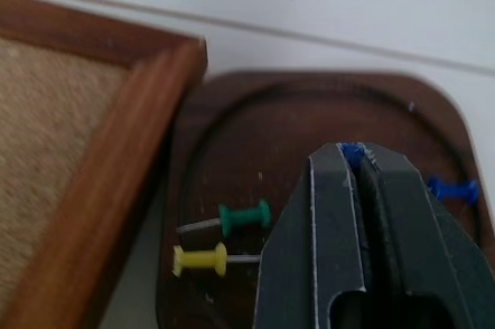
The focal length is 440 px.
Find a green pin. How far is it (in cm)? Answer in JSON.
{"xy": [242, 216], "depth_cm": 11.8}
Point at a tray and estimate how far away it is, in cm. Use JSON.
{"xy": [261, 119], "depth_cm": 13.5}
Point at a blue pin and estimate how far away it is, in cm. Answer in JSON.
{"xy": [454, 188], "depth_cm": 12.5}
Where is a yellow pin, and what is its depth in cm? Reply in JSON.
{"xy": [198, 257], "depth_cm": 11.0}
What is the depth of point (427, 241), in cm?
6.2
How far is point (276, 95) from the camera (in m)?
0.138
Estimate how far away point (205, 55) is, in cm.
14.9
